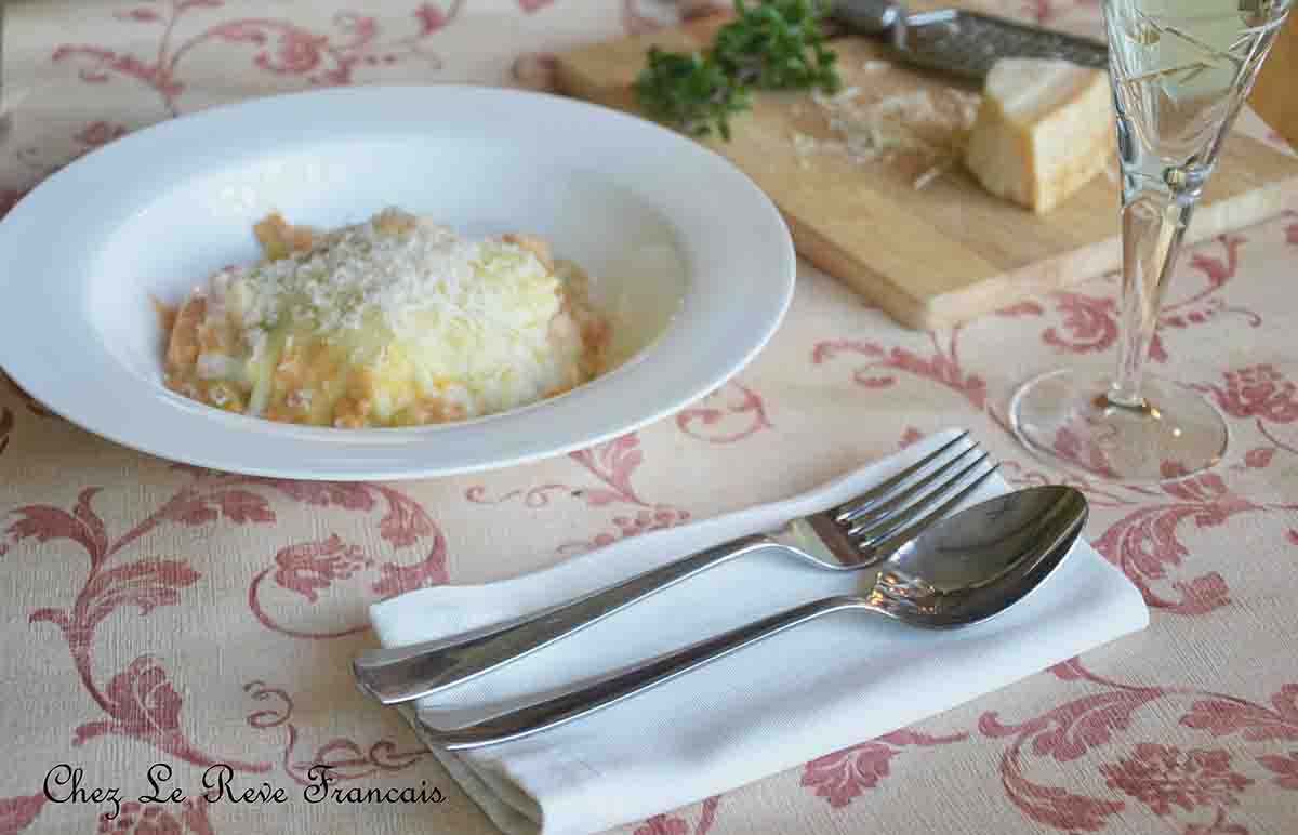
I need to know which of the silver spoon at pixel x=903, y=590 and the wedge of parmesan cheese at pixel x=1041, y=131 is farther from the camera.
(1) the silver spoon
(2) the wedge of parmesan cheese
2
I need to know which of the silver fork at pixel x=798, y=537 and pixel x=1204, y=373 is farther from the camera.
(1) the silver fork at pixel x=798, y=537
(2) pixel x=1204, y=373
2
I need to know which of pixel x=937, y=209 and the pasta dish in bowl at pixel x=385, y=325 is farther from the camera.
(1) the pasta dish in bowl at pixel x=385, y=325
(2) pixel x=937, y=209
2
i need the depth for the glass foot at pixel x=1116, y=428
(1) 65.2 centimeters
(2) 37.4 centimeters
1
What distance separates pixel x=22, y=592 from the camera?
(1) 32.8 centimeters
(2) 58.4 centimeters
2
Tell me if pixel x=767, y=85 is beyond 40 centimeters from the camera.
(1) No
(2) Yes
2
